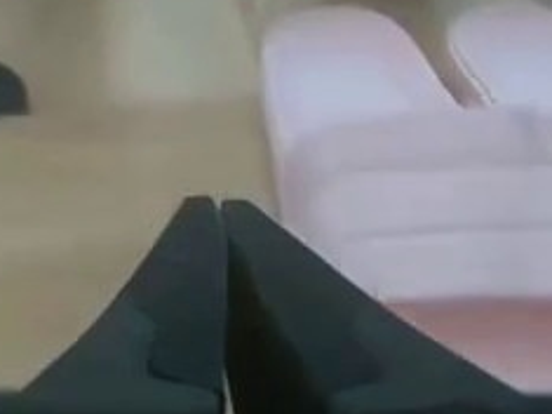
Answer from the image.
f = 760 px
I want to know how far the surface at (149,5) is from the camera. In millimetres, please. No need to be exact.
Answer: 525 millimeters
Find the real distance, not the image one, between the surface at (543,24) and the surface at (111,234). In millimetres, please. No need to be exact.
Answer: 239 millimeters
between the surface at (111,234) and the surface at (543,24) which is further from camera
Answer: the surface at (543,24)
